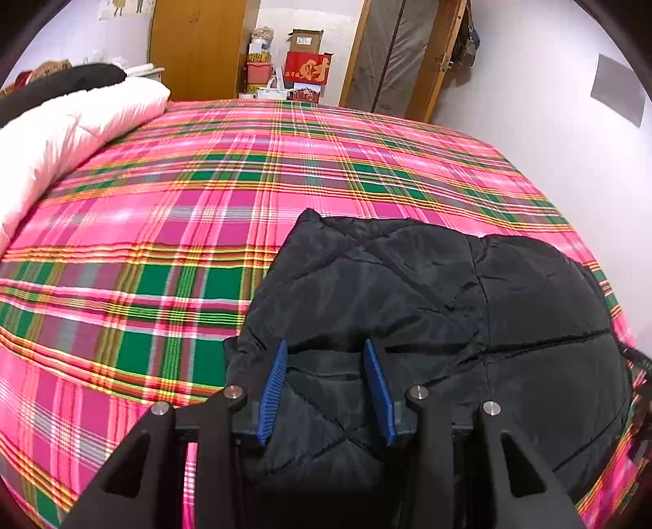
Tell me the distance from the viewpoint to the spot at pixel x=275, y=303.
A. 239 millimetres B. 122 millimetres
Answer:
B
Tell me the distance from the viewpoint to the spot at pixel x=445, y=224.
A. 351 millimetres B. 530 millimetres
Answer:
A
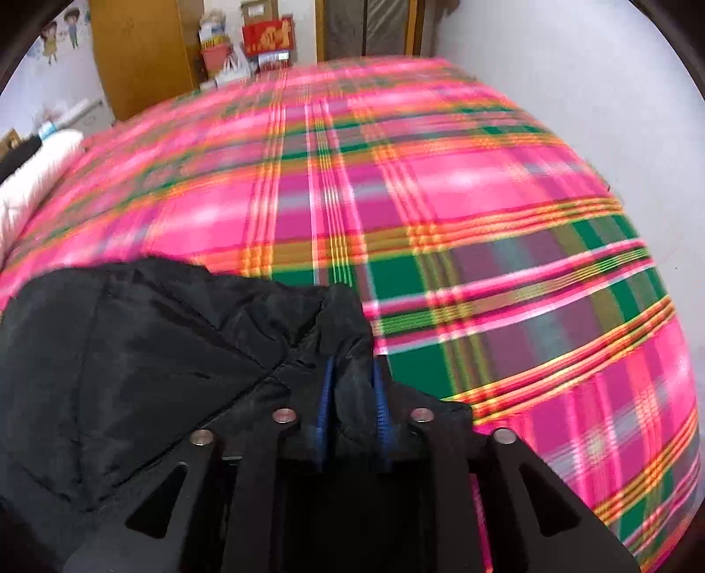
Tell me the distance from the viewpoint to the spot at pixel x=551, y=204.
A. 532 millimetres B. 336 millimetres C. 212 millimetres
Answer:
C
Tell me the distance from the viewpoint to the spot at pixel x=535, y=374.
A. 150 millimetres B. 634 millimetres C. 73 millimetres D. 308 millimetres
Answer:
A
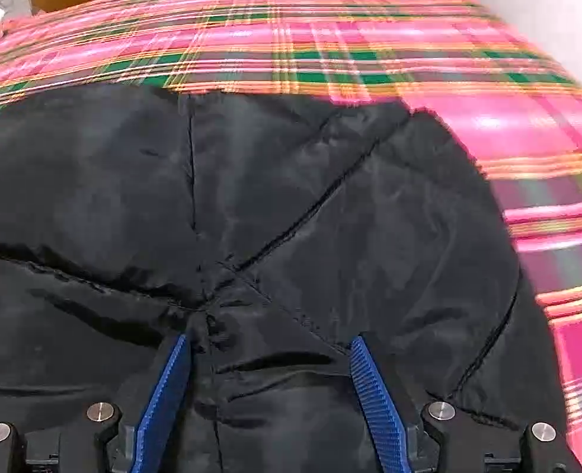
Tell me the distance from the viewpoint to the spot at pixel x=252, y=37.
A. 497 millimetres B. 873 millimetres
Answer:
A
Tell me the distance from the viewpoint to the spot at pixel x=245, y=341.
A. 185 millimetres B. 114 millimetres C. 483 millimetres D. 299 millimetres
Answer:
B
